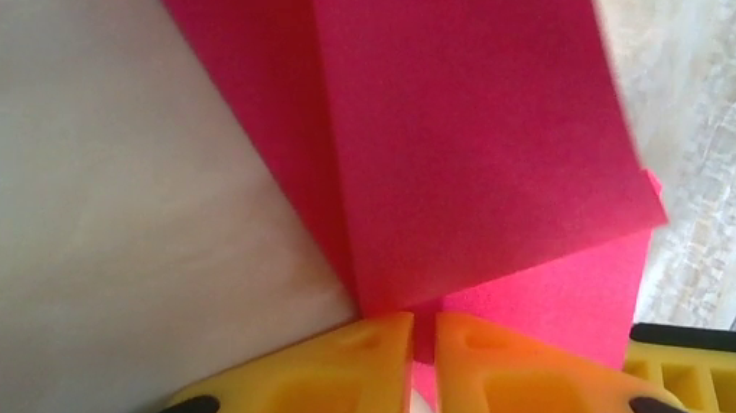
> Specify the displacement of the fingertips to the folded pink paper located at (443, 68), resolved along the gripper's left-right, up-down and forward-back axes. In cm, please.
0.2 centimeters right, 4.6 centimeters up and 0.2 centimeters forward in the hand's frame.
